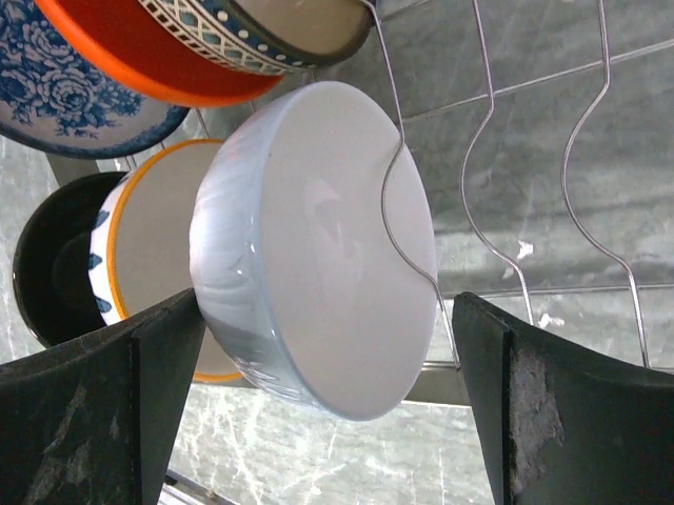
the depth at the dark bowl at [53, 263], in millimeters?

247 mm

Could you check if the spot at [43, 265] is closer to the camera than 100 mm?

no

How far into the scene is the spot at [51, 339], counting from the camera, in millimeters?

236 mm

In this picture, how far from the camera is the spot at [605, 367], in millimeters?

78 mm

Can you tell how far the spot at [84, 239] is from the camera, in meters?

0.25 m

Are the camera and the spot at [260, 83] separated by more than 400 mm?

no

